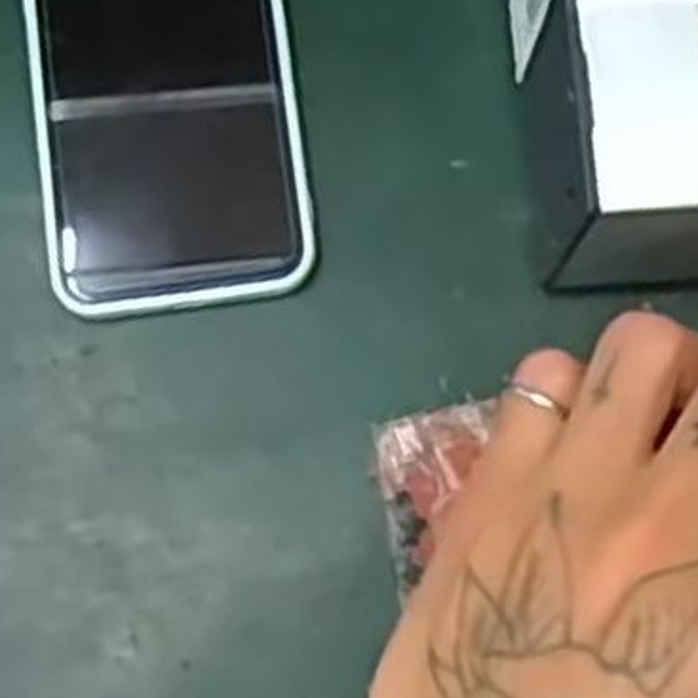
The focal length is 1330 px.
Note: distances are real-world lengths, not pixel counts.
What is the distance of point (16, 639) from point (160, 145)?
0.142 meters

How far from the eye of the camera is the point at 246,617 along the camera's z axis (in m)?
0.365

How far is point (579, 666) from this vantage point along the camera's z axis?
0.870 ft

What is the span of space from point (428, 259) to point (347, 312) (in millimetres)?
28

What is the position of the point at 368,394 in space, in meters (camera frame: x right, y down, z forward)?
(0.005, 0.012, 0.368)

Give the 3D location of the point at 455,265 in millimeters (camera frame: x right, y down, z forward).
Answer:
(30, -24, 377)

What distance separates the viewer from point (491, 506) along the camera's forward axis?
11.73 inches

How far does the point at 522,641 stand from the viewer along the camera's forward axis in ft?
0.904

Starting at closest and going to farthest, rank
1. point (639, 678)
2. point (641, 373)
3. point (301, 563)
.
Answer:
1. point (639, 678)
2. point (641, 373)
3. point (301, 563)

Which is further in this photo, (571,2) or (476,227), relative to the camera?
(476,227)

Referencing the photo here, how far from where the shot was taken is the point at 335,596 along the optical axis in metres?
0.361

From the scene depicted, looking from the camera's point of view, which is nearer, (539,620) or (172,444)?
(539,620)

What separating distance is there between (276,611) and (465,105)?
154mm

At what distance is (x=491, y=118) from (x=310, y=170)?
0.056 meters

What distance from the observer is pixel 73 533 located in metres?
0.368

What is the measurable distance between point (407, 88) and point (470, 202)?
4.0 centimetres

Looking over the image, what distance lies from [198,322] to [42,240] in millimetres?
50

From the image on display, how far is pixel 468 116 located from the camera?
38.9 cm

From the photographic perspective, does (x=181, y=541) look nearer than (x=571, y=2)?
No

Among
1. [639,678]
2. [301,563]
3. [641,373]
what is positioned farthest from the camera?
[301,563]

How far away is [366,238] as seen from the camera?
14.91 inches

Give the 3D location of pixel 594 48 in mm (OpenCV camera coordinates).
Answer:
(57, -69, 306)

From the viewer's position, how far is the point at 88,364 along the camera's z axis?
372mm
